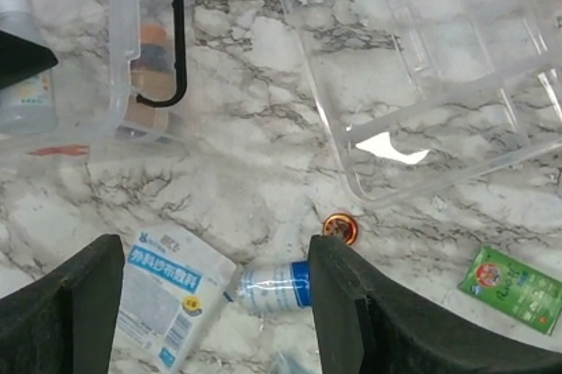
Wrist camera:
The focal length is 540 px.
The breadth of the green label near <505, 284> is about 3.1 cm.
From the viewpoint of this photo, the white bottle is 36.9 cm away.
